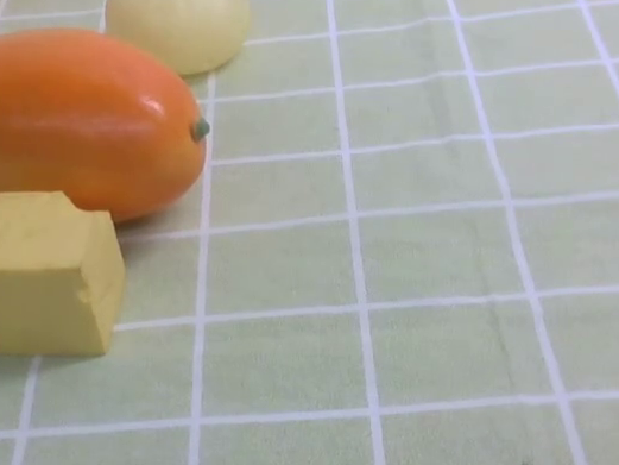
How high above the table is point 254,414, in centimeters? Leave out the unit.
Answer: 0.0
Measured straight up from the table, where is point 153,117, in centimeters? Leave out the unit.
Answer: 4.3
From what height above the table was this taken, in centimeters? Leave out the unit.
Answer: 21.9
